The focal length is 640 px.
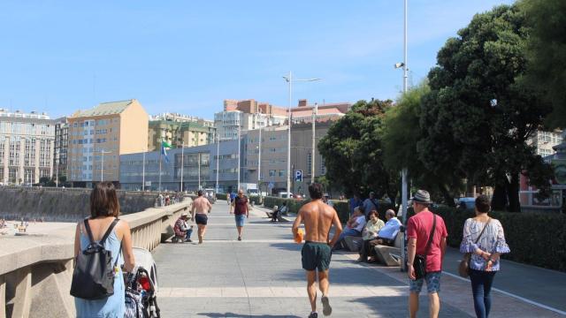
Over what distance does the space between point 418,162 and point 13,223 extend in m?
65.7

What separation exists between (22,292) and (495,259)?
17.1 feet

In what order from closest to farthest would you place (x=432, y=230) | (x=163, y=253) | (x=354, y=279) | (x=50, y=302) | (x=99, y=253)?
1. (x=99, y=253)
2. (x=50, y=302)
3. (x=432, y=230)
4. (x=354, y=279)
5. (x=163, y=253)

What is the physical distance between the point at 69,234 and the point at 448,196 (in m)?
18.6

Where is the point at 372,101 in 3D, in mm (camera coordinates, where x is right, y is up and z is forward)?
(4489, 2897, 31984)

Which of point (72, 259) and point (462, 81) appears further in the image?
point (462, 81)

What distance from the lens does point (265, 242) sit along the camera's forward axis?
68.1 feet

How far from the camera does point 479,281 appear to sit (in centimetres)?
764

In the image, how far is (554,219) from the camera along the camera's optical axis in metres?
13.7

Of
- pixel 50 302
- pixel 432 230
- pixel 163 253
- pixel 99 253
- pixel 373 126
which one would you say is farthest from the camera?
pixel 373 126

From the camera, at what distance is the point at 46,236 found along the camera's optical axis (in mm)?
6367

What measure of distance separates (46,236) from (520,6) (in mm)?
13220

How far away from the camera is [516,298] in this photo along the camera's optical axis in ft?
33.0

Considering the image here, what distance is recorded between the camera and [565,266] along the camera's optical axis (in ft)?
43.4

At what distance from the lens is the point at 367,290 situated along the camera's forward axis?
35.4ft

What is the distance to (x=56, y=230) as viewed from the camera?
767 cm

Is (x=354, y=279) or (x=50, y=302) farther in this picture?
(x=354, y=279)

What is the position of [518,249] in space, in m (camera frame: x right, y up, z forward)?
(5.59, -2.15, 15.17)

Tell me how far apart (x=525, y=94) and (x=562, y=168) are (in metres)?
7.26

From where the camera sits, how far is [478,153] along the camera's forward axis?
1792 centimetres

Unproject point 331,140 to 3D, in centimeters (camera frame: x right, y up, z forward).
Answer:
(244, 96, 3241)

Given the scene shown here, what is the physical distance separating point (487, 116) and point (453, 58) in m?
2.22
